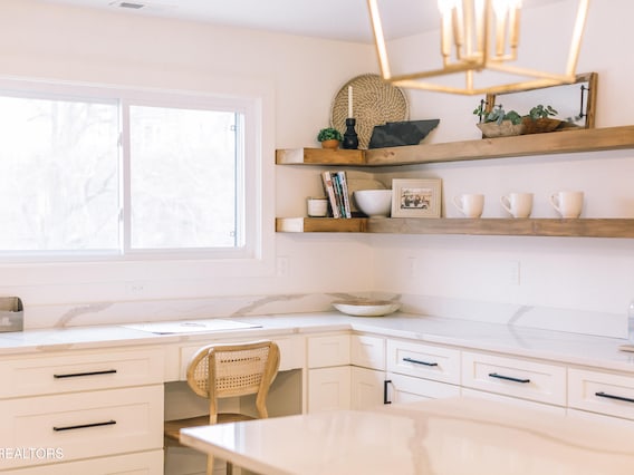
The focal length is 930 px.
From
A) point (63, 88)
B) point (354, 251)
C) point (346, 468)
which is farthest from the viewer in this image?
point (354, 251)

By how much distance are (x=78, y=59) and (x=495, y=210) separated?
6.84 feet

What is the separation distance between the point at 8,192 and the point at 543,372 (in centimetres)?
247

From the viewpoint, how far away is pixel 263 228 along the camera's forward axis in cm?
484

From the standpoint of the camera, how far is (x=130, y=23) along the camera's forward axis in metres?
4.41

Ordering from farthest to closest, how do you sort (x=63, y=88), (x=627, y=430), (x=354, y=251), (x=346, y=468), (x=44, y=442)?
(x=354, y=251)
(x=63, y=88)
(x=44, y=442)
(x=627, y=430)
(x=346, y=468)

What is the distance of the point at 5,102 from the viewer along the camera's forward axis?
419 cm

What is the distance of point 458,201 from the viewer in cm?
463

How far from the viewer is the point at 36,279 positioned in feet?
13.7

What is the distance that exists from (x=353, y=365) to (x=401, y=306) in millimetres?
708

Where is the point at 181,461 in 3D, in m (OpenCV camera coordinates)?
(-0.66, 1.09, 4.53)

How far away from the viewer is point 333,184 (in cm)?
493

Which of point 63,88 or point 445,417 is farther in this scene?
point 63,88

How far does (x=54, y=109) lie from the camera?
4.33 metres

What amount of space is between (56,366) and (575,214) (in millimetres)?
2221

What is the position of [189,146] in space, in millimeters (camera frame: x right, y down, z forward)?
(-650, -462, 4730)

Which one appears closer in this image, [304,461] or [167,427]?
[304,461]

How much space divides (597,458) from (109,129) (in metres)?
3.19

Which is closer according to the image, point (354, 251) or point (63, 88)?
point (63, 88)

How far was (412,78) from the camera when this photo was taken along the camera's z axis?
1641 mm

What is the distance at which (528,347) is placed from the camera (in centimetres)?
367

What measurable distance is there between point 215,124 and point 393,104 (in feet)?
3.18

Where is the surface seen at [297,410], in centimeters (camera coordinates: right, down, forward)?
(-9, 81, 436)
